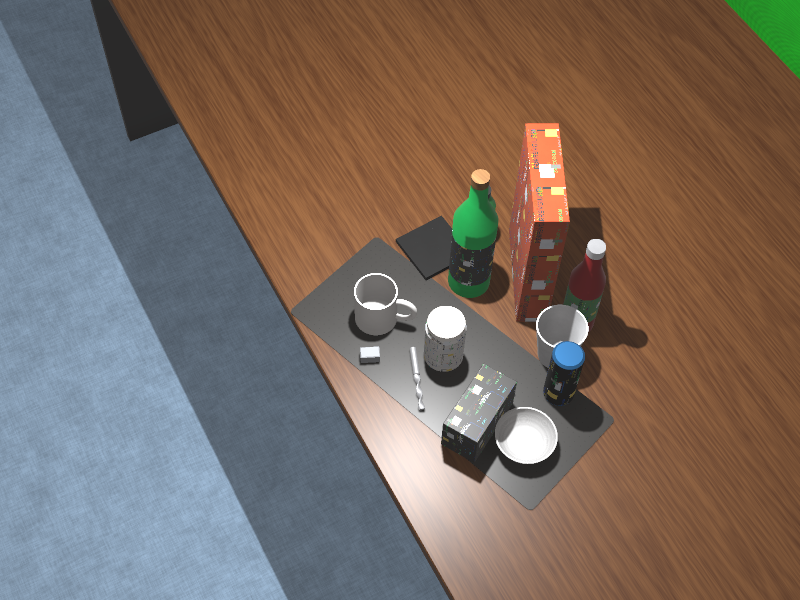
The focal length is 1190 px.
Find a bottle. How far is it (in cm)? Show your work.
Position in the image: (588, 282)
Edge pixels: (570, 278), (603, 288)
Apparent span = √((603 − 570)² + (288 − 278)²) = 34 px
True span ≈ 5.6 cm
Distance = focal length × true span / apparent span = 1190 × 5.6 / 34 = 196.0 cm
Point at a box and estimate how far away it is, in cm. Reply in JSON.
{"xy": [538, 221], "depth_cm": 185.3}
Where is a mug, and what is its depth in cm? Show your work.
Position in the image: (378, 304)
Edge pixels: (365, 275), (392, 328)
Apparent span = √((392 − 365)² + (328 − 275)²) = 59 px
True span ≈ 10.5 cm
Distance = focal length × true span / apparent span = 1190 × 10.5 / 59 = 211.8 cm
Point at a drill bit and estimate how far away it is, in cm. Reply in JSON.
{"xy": [416, 377], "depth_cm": 203.2}
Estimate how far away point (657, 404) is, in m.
2.021
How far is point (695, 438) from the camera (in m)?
1.988
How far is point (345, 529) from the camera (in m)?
2.566
